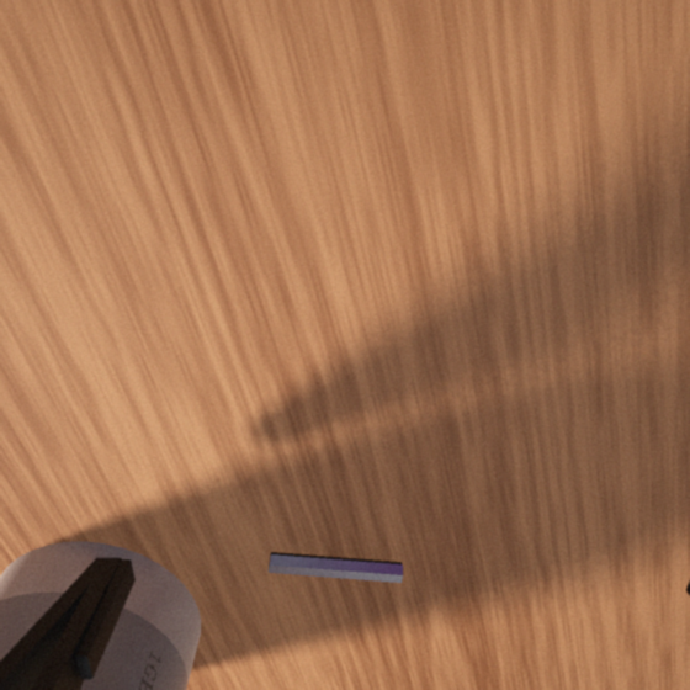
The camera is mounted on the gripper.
How much more distant from the viewpoint is pixel (212,457) than pixel (54,24)?
~3.7 cm

How much more distant from the viewpoint is pixel (685,617) than pixel (146,200)?
~4.7 cm

Depth to pixel (494,67), please.
~9.4 cm

Give me the range from the camera to pixel (417,314).
~11.3 cm

